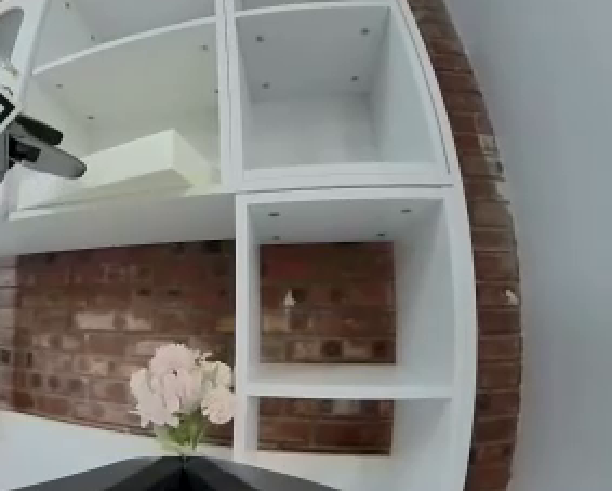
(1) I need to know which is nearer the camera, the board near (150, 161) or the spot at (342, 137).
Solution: the board near (150, 161)
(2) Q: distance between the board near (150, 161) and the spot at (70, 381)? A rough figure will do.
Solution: 644 millimeters
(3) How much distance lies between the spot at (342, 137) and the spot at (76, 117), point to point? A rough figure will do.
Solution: 612 millimeters
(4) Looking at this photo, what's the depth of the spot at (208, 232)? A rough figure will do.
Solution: 608 millimeters
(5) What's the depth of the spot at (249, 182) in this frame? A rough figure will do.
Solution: 434 millimeters
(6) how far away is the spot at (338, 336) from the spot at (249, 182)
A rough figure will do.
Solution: 410 millimeters
